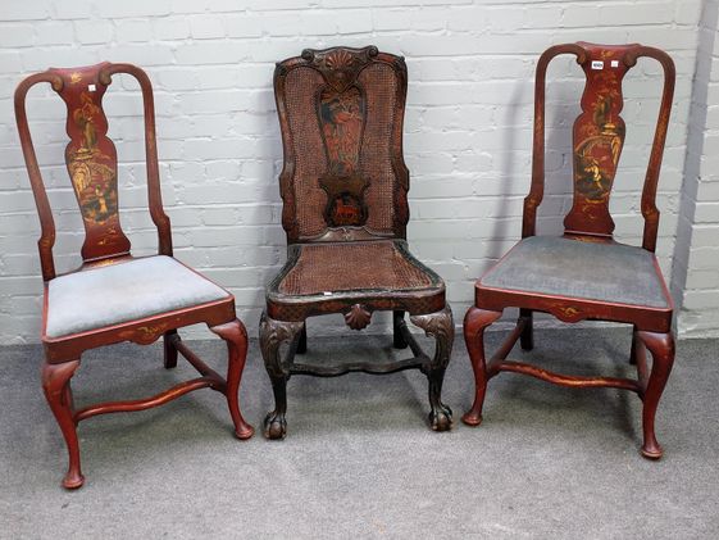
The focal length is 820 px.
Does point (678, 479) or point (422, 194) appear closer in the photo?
point (678, 479)

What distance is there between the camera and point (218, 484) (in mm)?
2257

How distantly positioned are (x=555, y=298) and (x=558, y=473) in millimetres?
483

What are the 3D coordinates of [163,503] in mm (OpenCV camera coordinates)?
(-523, 622, 2184)

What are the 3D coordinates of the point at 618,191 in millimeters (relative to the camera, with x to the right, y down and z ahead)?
(921, -278, 2925)

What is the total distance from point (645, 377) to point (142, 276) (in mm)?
1584

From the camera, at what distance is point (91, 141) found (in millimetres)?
2500

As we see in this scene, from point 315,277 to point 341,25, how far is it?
88cm

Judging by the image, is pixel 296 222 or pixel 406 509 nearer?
pixel 406 509

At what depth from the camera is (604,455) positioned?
2339mm

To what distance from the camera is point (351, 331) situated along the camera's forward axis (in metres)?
3.13

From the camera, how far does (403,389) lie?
2720 mm

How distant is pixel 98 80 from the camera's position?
246cm

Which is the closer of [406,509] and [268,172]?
[406,509]

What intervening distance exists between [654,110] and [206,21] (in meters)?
1.54

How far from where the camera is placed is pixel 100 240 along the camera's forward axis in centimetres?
256

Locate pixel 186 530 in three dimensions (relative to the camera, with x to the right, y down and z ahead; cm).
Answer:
(-44, 66, 208)

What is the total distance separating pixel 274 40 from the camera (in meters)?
2.71

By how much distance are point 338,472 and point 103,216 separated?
108cm

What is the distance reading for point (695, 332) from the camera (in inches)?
119

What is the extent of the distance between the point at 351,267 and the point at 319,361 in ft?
1.90
